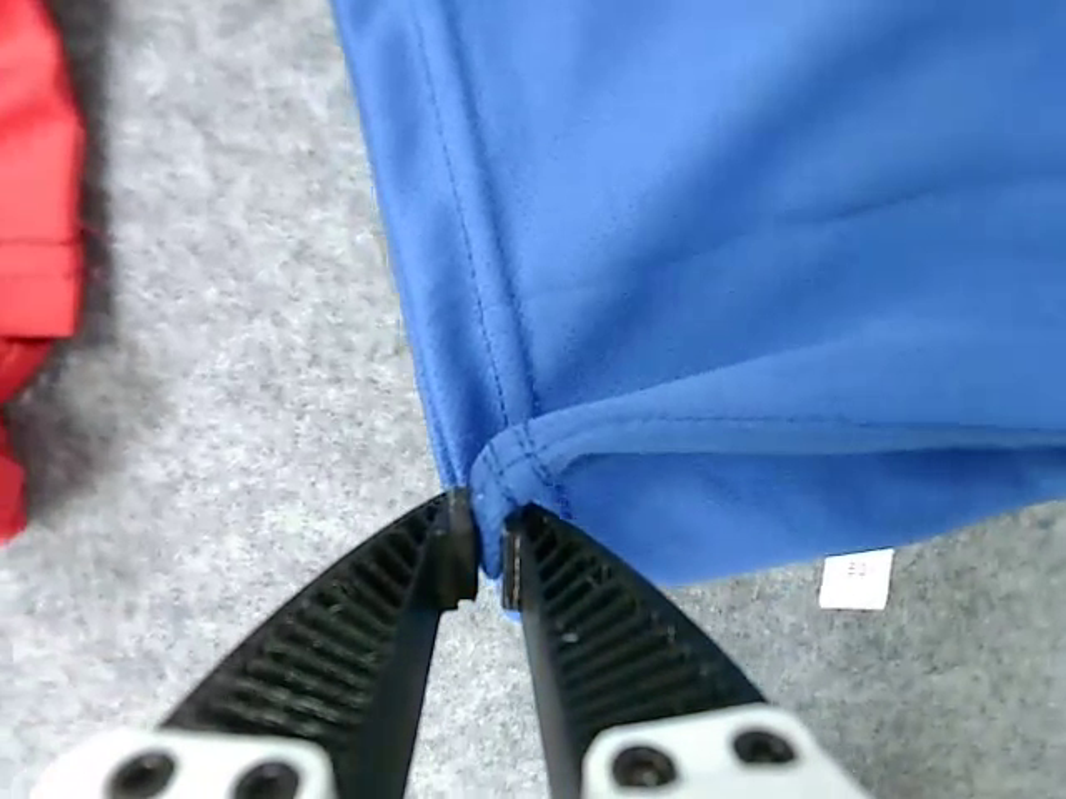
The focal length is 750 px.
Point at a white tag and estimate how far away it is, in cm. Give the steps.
Location: (856, 580)
Opposite edges: (821, 576), (889, 580)
Size in pixels = √((889 - 821)² + (580 - 576)²) = 68 px
True size ≈ 1.4 cm
Distance = focal length × true size / size in pixels = 750 × 1.4 / 68 = 15.4 cm
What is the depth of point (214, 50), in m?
0.14
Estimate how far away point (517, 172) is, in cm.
13.7
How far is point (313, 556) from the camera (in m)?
0.17
